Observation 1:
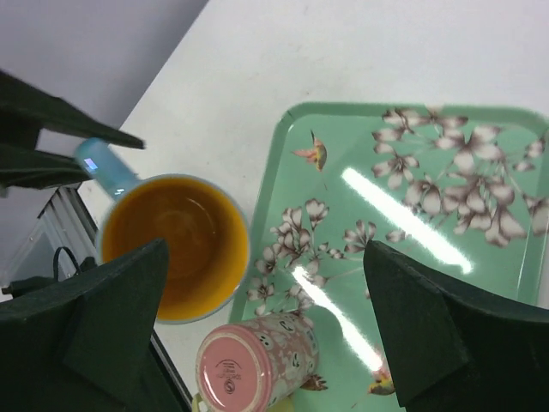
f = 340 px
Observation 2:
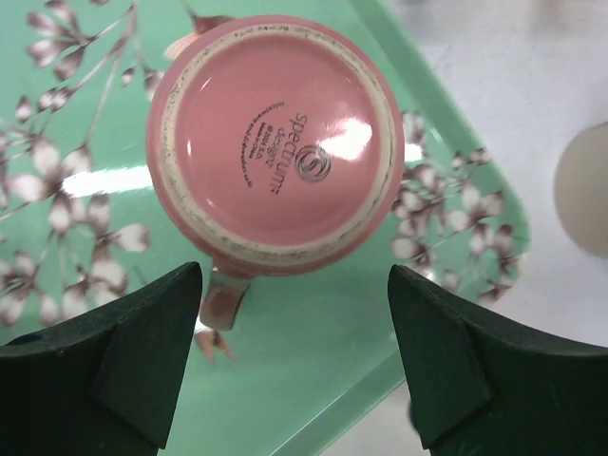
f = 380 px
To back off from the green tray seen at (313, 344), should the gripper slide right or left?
left

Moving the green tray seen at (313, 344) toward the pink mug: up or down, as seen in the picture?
up

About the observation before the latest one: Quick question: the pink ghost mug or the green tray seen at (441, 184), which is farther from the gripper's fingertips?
green tray

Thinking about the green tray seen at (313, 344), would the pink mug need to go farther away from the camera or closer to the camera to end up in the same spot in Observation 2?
farther

